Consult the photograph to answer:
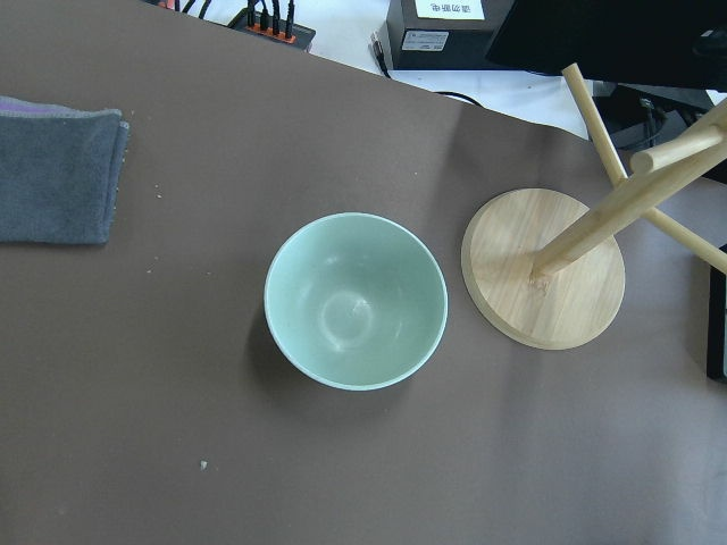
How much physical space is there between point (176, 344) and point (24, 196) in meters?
0.172

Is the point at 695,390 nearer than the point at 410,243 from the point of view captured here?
No

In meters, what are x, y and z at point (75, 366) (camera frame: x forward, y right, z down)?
(0.393, -0.217, 0.072)

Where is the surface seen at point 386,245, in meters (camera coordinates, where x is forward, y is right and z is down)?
(0.413, 0.017, -0.020)

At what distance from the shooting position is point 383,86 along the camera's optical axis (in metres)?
0.515

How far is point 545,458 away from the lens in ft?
1.372

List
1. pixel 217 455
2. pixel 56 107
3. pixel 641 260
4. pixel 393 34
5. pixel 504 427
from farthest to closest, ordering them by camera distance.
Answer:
pixel 393 34
pixel 641 260
pixel 56 107
pixel 504 427
pixel 217 455

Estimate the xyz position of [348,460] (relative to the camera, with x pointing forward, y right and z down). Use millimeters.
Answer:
(397, -13, 144)

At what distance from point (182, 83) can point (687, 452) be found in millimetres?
547

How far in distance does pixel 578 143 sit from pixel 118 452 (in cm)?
49.1

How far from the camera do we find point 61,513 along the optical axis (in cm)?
36.0

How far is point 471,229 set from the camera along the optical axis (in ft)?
1.532

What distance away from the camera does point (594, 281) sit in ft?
1.522

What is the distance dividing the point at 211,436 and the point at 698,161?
1.184 feet

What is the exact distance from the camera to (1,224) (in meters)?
0.408

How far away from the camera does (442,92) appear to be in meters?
0.650

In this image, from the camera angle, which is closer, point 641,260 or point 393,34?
point 641,260

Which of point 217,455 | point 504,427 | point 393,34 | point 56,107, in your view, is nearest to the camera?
point 217,455

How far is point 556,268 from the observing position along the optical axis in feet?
1.450

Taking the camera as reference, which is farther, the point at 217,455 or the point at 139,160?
the point at 139,160

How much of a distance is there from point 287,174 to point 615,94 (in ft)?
1.403

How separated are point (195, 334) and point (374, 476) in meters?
0.176

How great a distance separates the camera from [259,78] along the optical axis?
49.9cm
